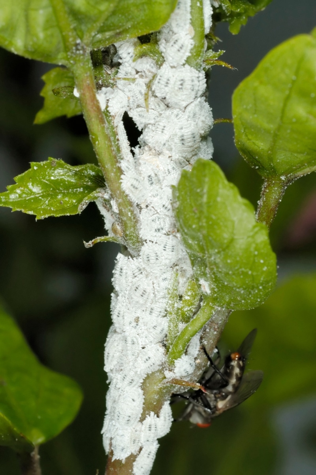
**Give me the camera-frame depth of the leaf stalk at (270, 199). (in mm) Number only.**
50

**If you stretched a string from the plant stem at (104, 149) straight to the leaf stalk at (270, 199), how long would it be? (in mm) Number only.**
12

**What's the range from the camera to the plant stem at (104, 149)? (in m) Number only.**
0.047

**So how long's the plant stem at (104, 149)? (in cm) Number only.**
1.3

